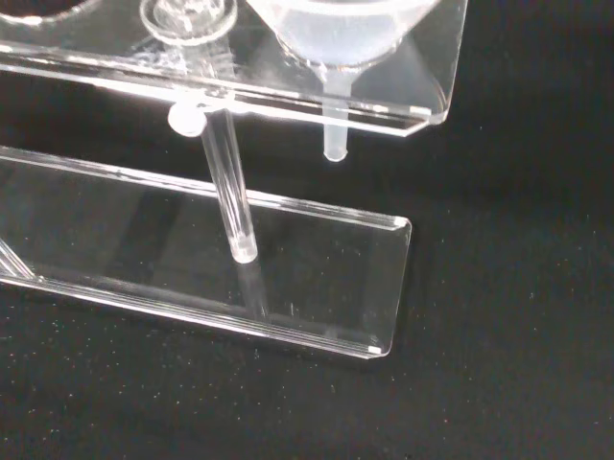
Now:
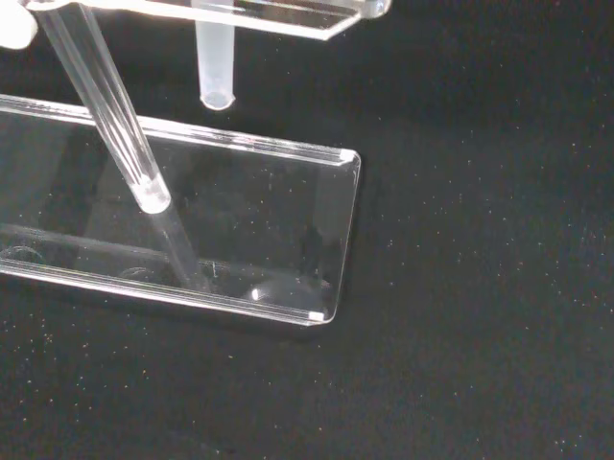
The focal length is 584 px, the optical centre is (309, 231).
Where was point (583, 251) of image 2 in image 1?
out of view
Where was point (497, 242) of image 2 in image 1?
out of view
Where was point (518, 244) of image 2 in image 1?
out of view
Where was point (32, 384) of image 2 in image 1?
[244, 393]
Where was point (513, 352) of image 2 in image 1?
out of view
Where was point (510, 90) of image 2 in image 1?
out of view
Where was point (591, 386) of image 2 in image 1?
out of view
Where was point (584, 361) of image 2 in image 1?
out of view
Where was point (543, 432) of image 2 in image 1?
out of view
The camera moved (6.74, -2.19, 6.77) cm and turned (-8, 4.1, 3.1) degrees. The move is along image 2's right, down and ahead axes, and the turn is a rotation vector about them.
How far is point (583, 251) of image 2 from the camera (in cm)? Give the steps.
Same point in image 1: out of view, so can't triangulate
Depth by eye ≈ 29.5 cm
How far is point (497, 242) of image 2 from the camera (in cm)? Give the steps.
Same point in image 1: out of view, so can't triangulate
Depth by eye ≈ 29.6 cm
